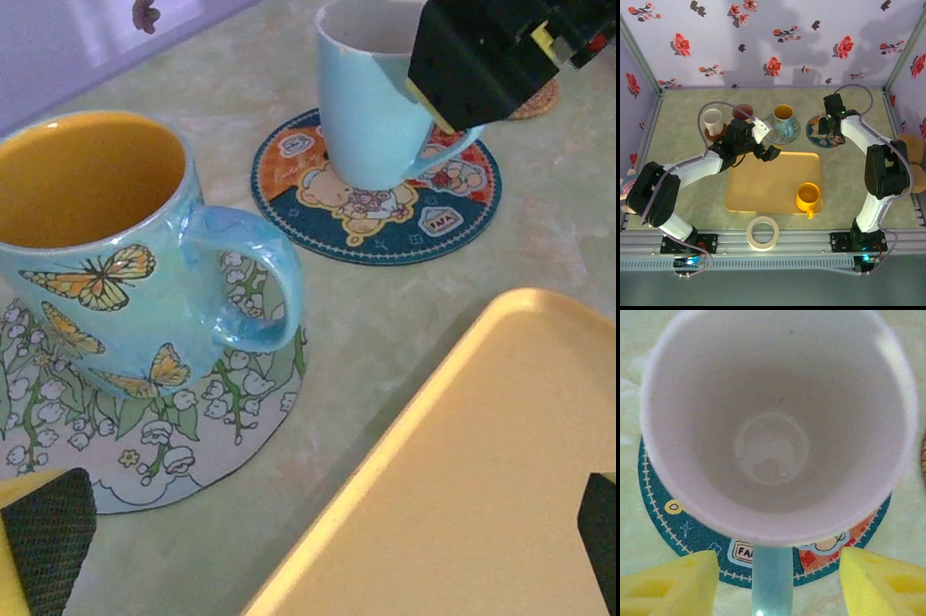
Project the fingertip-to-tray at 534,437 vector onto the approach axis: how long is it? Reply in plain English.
The forward offset of the tray at 534,437 from the gripper's fingertips along the gripper's axis is 12.0 centimetres.
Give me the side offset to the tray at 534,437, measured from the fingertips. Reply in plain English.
Measured sideways from the fingers, the position of the tray at 534,437 is 9.9 centimetres right.
